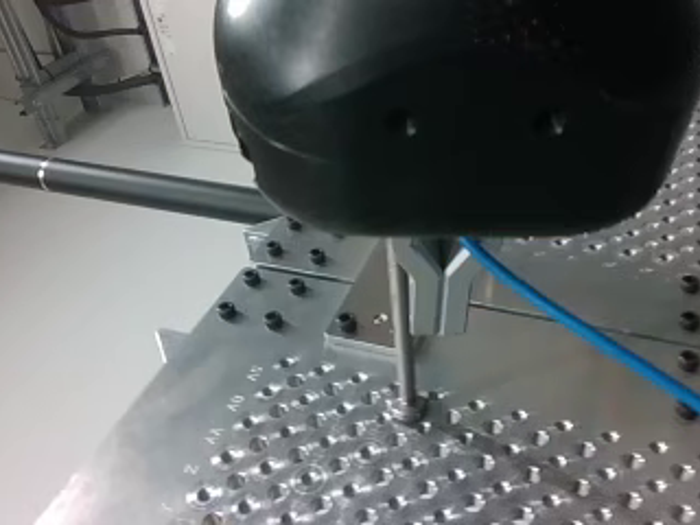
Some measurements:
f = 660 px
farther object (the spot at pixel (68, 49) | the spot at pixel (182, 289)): The spot at pixel (68, 49)
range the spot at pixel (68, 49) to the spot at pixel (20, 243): 74 cm
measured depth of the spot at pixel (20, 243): 174 cm
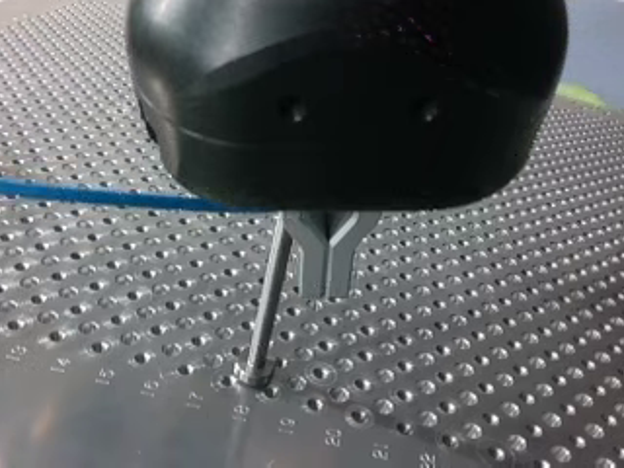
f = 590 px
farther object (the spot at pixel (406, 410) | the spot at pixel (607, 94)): The spot at pixel (607, 94)
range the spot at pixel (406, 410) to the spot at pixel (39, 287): 19 cm
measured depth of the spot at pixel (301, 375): 27 cm
